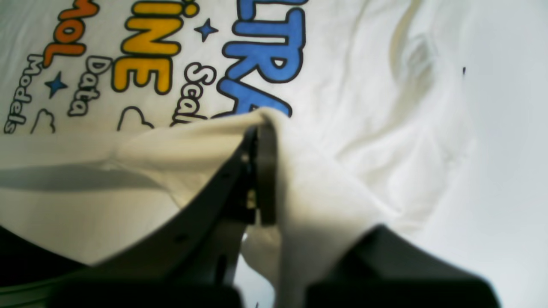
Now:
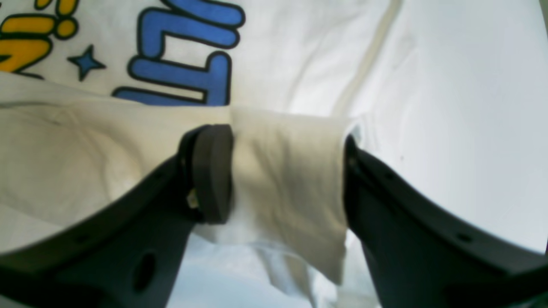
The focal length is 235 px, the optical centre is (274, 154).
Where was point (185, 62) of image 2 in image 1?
[271, 19]
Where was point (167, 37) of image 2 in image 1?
[257, 5]
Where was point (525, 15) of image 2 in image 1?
out of view
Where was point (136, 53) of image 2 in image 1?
[237, 18]
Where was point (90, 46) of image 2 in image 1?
[208, 19]
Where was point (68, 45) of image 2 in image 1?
[193, 20]
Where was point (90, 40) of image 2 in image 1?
[208, 15]
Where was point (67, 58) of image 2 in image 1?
[194, 29]
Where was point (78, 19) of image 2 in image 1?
[199, 3]
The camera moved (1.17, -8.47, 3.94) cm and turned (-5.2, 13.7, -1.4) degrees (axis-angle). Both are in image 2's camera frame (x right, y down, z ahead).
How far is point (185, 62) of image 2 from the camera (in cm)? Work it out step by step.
Same point in image 1: (271, 19)
Lens distortion: small
Corrected for the turn = (271, 19) rotated by (5.2, -13.7, 1.4) degrees = (215, -17)
Parallax in y = -17 - 62 = -79 px
Pixels from centre = -17 - 154 = -171 px
Depth = (focal length * move down - pixels from centre * move ahead) / parallax = (235 * (-8.47) - (-171) * 3.94) / (-79) = (-1990.45 - (-673.74)) / (-79) = -1316.71 / (-79) = 16.7 cm
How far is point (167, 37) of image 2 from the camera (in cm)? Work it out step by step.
Same point in image 1: (257, 5)
Lens distortion: small
Corrected for the turn = (257, 5) rotated by (5.2, -13.7, 1.4) degrees = (200, -36)
Parallax in y = -36 - 37 = -73 px
Pixels from centre = -36 - 154 = -190 px
Depth = (focal length * move down - pixels from centre * move ahead) / parallax = (235 * (-8.47) - (-190) * 3.94) / (-73) = (-1990.45 - (-748.6)) / (-73) = -1241.85 / (-73) = 17.0 cm
